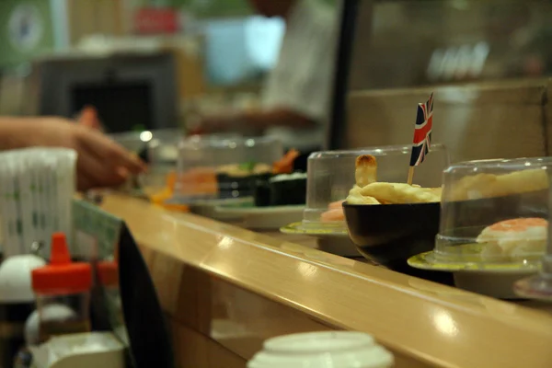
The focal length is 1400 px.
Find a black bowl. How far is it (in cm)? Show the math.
Pixel: (396, 235)
Edge pixels: (343, 210), (451, 274)
Apparent size = sqrt((451 - 343)**2 + (274 - 210)**2) = 126 px
Actual size ~ 11.3 cm
Depth = focal length * actual size / apparent size = 1400 * 11.3 / 126 = 125.6 cm
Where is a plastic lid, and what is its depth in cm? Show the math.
Pixel: (342, 178)
Edge pixels: (307, 197), (445, 151)
Apparent size = sqrt((445 - 307)**2 + (197 - 151)**2) = 145 px
Actual size ~ 15.1 cm
Depth = focal length * actual size / apparent size = 1400 * 15.1 / 145 = 145.8 cm
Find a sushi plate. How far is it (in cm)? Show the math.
Pixel: (480, 274)
Edge pixels: (408, 263), (536, 272)
Apparent size = sqrt((536 - 408)**2 + (272 - 263)**2) = 128 px
Actual size ~ 10.4 cm
Depth = focal length * actual size / apparent size = 1400 * 10.4 / 128 = 113.8 cm
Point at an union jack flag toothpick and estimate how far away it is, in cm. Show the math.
Pixel: (421, 135)
Edge pixels: (411, 183), (431, 93)
Apparent size = sqrt((431 - 411)**2 + (183 - 93)**2) = 92 px
Actual size ~ 8.5 cm
Depth = focal length * actual size / apparent size = 1400 * 8.5 / 92 = 129.3 cm
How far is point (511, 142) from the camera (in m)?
1.72
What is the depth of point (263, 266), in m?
1.36
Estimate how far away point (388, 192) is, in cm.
127.8
